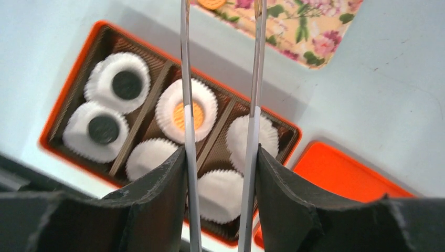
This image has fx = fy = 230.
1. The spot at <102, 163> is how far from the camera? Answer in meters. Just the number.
0.344
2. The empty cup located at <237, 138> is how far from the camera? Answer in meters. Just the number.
0.350
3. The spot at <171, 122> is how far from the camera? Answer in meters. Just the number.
0.353
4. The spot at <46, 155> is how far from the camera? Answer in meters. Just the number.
0.368
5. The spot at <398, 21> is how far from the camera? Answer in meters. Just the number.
0.352
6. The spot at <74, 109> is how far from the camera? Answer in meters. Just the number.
0.334
